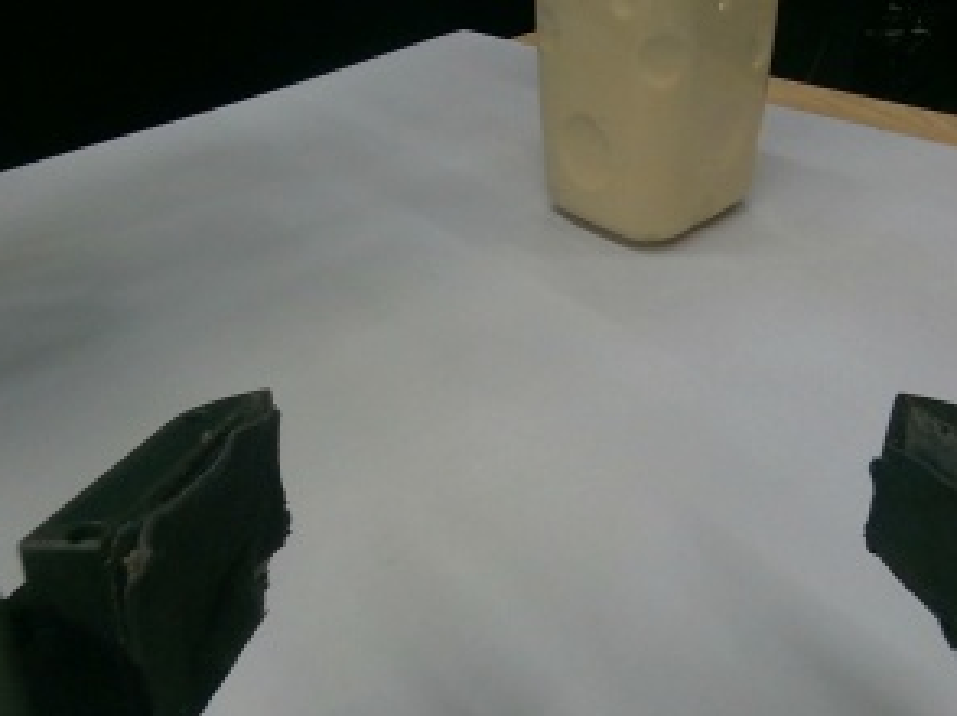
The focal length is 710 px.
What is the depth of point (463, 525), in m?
0.215
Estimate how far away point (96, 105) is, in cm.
60.3
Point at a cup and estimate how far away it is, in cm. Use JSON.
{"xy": [659, 112], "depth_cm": 28.0}
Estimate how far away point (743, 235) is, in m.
0.327
